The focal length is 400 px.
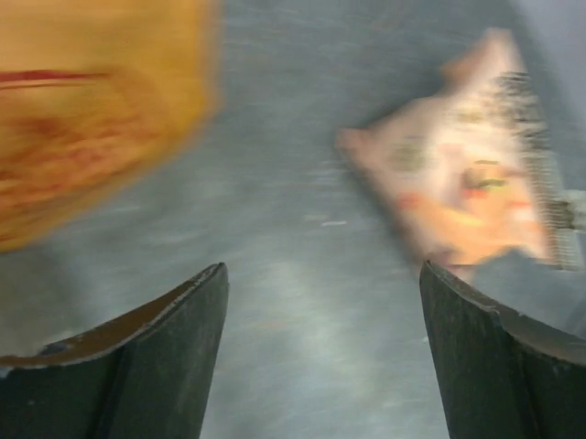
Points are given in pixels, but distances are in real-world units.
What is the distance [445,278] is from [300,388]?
0.365 meters

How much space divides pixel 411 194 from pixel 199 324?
1.207ft

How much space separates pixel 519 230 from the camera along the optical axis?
41.3cm

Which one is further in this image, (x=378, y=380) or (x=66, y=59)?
(x=378, y=380)

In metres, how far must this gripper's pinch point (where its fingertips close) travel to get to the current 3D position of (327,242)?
0.320

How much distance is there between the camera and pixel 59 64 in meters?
0.219

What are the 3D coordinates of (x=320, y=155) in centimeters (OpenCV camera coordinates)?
(3.4, -7.8, 47.6)

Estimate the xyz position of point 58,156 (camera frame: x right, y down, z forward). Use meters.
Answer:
(-0.154, -0.041, 0.275)

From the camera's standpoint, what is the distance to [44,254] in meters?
0.386

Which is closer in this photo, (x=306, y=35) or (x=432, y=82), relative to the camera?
(x=306, y=35)

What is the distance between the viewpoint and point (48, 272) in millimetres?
385

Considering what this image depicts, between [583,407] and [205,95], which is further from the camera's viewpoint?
[205,95]

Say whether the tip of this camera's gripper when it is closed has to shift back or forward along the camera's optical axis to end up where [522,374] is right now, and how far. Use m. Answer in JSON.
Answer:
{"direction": "back", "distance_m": 0.080}

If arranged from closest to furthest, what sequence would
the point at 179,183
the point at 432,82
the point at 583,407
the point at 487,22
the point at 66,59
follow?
the point at 583,407
the point at 66,59
the point at 179,183
the point at 432,82
the point at 487,22

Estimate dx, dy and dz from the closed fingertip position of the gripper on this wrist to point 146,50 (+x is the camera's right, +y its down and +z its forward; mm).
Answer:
(-104, -126, 109)

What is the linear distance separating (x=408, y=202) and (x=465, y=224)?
68 mm

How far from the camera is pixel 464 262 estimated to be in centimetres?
44.7

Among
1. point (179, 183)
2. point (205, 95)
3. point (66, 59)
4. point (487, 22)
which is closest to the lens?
point (66, 59)

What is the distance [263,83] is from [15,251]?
29.9 centimetres

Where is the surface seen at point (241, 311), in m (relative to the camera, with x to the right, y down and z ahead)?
(-0.054, 0.099, 0.430)

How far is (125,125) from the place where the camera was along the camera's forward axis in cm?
29.2

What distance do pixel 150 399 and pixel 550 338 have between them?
0.083 metres

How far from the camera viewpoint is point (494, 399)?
8.0 cm

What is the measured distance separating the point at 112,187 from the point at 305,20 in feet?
1.001

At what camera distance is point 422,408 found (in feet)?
1.576

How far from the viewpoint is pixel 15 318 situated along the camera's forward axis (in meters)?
0.374

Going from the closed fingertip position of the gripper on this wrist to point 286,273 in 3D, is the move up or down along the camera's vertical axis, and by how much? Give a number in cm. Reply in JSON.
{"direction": "down", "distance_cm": 4.2}
